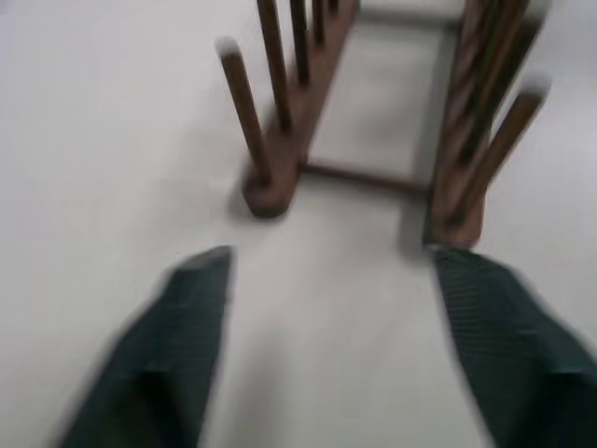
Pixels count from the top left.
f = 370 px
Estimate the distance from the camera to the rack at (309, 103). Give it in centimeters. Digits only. 21.5
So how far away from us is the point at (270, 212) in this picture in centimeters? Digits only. 19.0
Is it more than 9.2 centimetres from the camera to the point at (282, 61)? Yes
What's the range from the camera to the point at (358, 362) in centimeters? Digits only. 14.7
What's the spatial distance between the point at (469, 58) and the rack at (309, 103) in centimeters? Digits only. 10.4
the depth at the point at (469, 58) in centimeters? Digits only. 22.4
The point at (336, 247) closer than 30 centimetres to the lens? Yes
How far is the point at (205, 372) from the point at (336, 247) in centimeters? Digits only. 11.6
